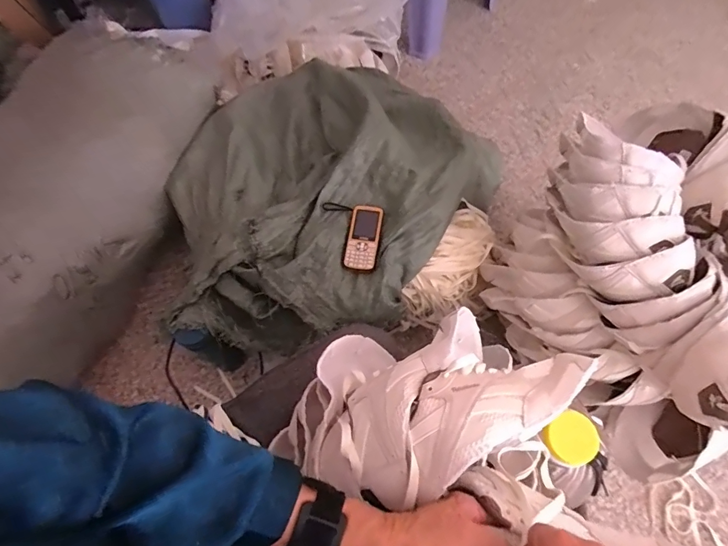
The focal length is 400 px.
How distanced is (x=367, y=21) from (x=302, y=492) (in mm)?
1112

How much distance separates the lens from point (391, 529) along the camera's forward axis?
29.3 centimetres

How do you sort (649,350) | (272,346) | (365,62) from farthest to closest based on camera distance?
(365,62), (272,346), (649,350)

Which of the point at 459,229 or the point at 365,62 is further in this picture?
the point at 365,62

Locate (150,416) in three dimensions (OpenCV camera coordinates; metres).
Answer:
(-0.155, 0.105, 0.293)

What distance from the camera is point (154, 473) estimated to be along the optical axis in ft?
0.893

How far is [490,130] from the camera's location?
3.805 ft

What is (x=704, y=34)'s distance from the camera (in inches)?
52.53

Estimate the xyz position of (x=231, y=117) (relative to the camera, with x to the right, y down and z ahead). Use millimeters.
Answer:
(-296, -344, 922)

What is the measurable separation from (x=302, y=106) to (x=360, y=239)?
42.8 cm

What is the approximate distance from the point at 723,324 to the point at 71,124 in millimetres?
1301

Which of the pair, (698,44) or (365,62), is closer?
(365,62)

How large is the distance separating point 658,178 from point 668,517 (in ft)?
2.103

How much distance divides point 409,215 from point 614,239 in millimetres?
309

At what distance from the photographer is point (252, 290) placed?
2.367ft

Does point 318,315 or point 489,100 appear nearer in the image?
point 318,315

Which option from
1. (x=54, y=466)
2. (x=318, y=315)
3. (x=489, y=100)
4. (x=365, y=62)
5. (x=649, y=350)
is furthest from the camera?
(x=489, y=100)

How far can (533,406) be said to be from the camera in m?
0.337

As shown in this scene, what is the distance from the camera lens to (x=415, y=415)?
1.145 feet

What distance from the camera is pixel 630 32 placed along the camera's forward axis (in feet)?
4.468

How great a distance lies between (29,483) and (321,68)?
2.833ft

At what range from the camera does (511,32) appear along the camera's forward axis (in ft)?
4.212

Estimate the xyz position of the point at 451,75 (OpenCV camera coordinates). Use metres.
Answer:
(0.258, -0.582, 1.221)
